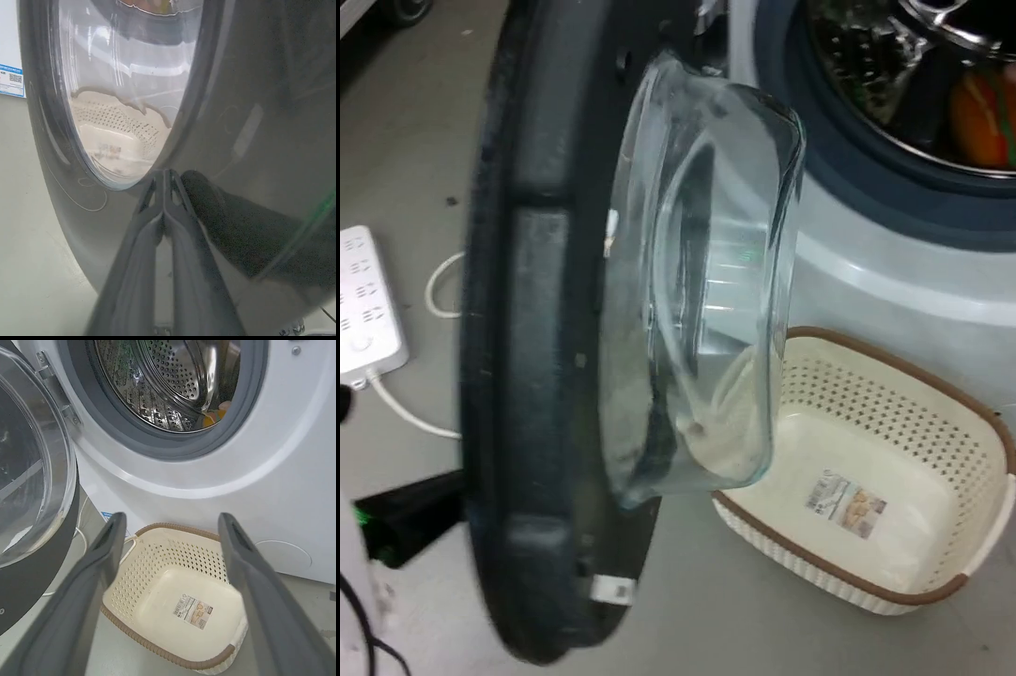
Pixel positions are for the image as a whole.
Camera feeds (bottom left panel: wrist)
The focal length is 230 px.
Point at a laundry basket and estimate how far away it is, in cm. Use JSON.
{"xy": [168, 559], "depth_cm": 61.4}
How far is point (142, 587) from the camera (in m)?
0.58
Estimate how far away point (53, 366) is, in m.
0.41
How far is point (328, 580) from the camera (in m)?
0.45
